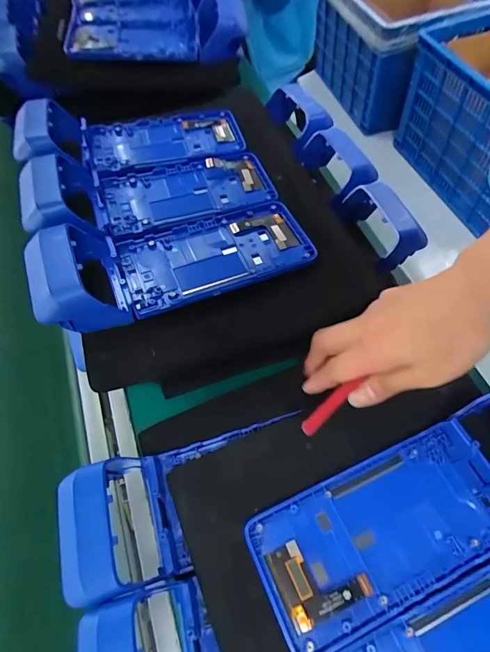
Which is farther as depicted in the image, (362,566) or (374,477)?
(374,477)

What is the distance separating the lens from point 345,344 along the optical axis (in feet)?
0.894

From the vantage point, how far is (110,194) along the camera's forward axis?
0.380 m

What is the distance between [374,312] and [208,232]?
16.6 cm

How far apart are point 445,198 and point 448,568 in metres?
1.522

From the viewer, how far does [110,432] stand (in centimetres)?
34.7

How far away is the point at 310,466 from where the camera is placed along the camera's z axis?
11.14 inches

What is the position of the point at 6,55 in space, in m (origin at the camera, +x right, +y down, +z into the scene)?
(-0.275, -0.311, 0.452)

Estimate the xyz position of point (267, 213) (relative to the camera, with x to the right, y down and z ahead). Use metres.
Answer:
(0.021, -0.106, 0.370)

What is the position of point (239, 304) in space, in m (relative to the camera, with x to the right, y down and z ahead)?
(-0.005, -0.018, 0.337)

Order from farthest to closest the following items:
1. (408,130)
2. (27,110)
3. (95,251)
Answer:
1. (408,130)
2. (27,110)
3. (95,251)

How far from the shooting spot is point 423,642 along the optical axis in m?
0.225

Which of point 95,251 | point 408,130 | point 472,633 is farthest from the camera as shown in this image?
point 408,130

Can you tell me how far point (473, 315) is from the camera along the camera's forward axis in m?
0.227

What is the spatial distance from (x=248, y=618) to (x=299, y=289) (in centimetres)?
24.0

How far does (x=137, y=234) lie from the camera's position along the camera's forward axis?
0.349 m

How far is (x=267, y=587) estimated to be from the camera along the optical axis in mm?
240

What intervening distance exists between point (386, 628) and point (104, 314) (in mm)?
265

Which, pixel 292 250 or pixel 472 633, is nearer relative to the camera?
pixel 472 633

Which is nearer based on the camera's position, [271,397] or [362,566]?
[362,566]

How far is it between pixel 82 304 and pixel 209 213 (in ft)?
0.503

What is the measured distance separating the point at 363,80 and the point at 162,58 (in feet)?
4.648

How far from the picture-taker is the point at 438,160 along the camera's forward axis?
1.467 m
